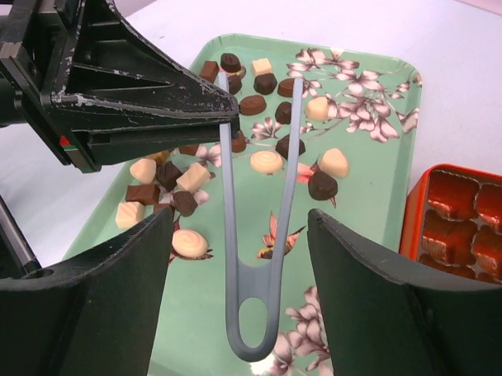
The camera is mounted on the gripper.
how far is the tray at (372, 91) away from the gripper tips 35 centimeters.
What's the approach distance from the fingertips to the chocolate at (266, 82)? 29 centimeters.
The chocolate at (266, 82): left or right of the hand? Right.
